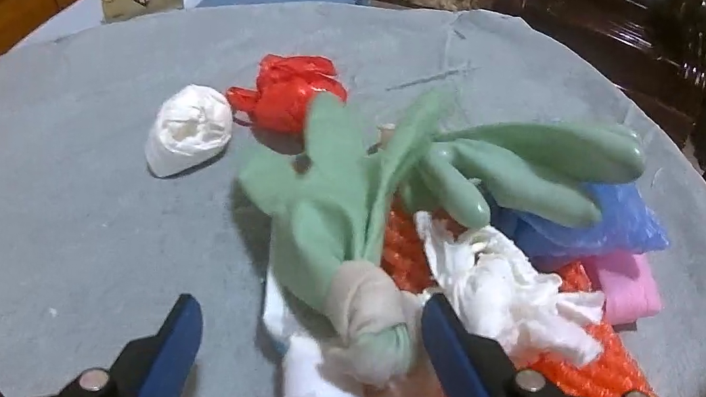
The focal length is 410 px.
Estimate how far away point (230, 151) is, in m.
0.263
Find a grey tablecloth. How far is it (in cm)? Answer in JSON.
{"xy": [16, 230], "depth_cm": 21.8}
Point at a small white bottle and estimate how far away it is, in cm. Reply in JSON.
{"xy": [312, 382], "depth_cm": 11.9}
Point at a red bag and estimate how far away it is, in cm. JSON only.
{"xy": [292, 89], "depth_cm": 24.3}
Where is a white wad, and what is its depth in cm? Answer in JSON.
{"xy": [190, 128], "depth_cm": 23.5}
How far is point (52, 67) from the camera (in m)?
0.403
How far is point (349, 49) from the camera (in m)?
0.367
